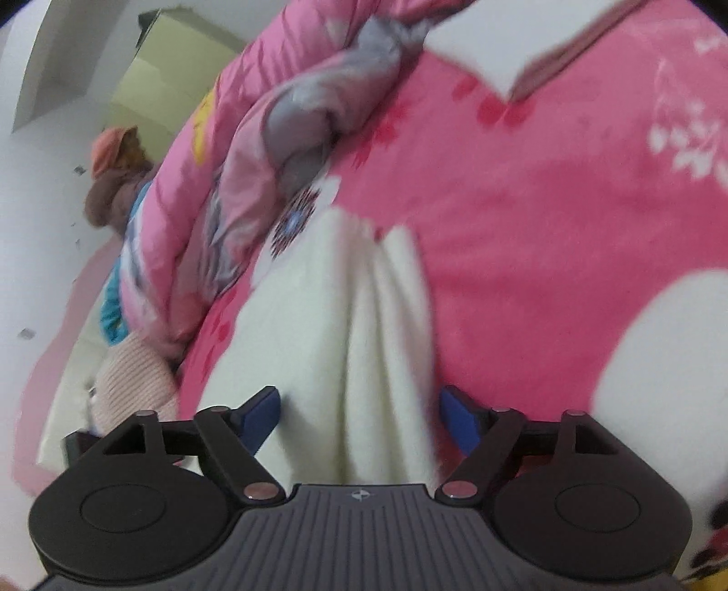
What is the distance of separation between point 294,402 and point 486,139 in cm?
23.6

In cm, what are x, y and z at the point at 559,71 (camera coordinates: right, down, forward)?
(16.2, -19.8, 18.9)

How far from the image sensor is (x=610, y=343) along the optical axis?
0.348 ft

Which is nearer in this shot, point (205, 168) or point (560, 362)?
point (560, 362)

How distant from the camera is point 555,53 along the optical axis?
0.18 metres

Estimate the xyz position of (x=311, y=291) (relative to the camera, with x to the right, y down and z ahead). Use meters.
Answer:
(-0.027, -0.012, 0.186)

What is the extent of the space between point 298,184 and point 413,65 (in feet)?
0.95

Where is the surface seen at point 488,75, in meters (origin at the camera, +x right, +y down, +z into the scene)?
(0.115, -0.214, 0.235)

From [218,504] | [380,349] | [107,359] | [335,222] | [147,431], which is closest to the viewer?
[218,504]

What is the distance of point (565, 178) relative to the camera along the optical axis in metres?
0.15

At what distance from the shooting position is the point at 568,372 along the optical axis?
0.382ft

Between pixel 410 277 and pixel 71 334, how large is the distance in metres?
1.70

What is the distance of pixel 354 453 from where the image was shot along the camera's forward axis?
12.3cm

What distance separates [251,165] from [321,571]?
0.58 meters

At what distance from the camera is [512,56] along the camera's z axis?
20.8 cm

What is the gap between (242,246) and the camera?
0.62 meters

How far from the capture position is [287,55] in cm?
45.7

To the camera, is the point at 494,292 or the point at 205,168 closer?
the point at 494,292

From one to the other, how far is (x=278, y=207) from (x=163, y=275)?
0.984ft

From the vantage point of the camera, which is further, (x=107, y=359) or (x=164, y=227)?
(x=107, y=359)

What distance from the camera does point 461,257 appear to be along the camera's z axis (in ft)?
0.64

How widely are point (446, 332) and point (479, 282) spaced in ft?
0.11

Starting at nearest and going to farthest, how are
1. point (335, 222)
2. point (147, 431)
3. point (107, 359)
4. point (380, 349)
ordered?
point (147, 431) → point (380, 349) → point (335, 222) → point (107, 359)
